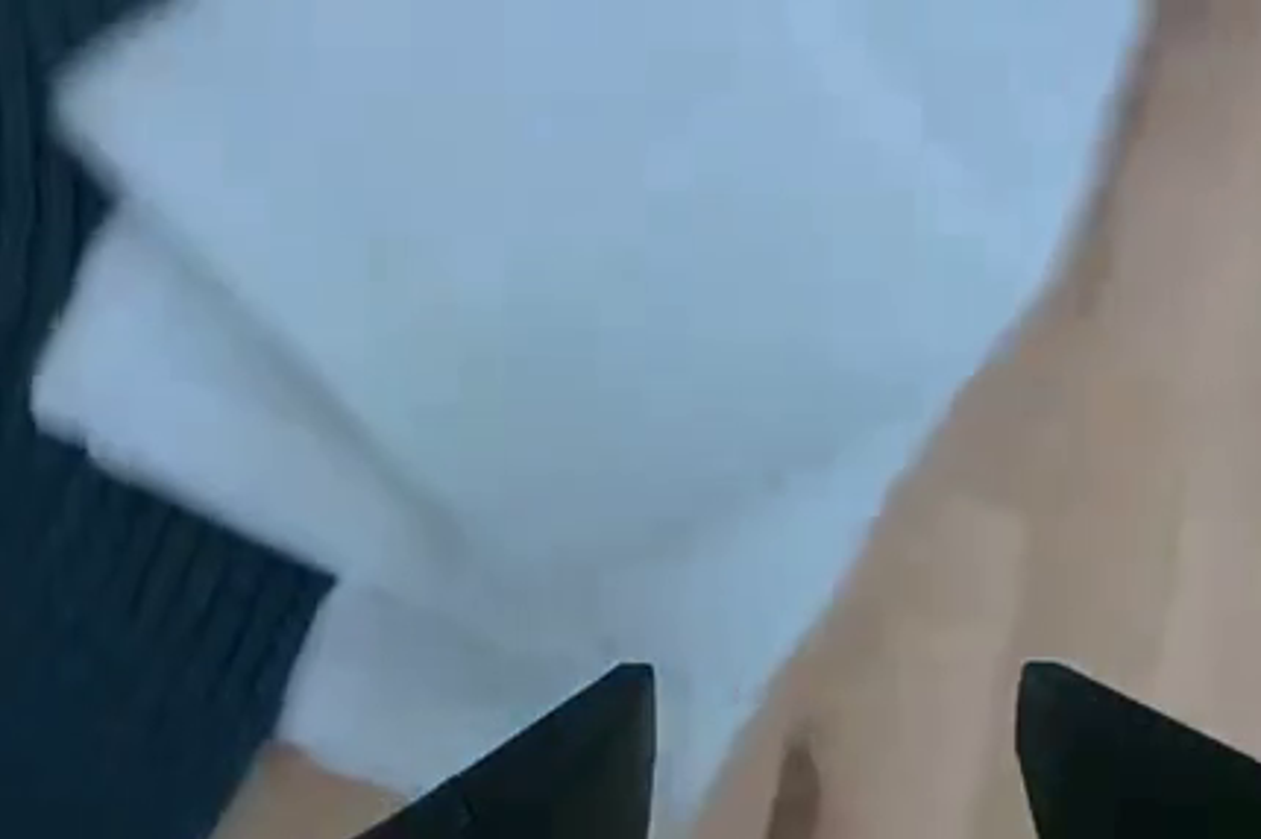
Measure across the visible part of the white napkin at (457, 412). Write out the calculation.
Real size ~ 15.1 cm
Opposite edges: (36, 412), (942, 412)
Size in the image = 942 - 36 = 906 px
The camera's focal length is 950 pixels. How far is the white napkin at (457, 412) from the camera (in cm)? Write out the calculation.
Distance from the camera = focal length * real size / size in the image = 950 * 15.1 / 906 = 15.8 cm
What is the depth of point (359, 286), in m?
0.144
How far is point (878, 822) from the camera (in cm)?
18.7
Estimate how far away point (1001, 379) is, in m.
0.202
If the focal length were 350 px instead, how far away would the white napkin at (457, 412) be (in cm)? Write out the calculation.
Distance from the camera = focal length * real size / size in the image = 350 * 15.1 / 906 = 5.8 cm
